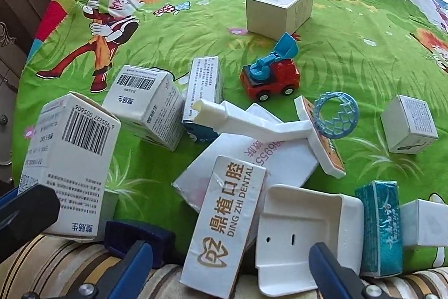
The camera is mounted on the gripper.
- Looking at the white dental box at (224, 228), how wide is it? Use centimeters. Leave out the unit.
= 3.0
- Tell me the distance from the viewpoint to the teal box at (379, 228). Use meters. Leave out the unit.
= 0.132
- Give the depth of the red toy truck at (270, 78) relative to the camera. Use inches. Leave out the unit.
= 7.5
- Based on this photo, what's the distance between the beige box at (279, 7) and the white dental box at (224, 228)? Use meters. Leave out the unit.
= 0.227
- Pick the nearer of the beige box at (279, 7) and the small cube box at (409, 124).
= small cube box
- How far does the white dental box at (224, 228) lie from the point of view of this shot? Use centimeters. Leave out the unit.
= 12.5
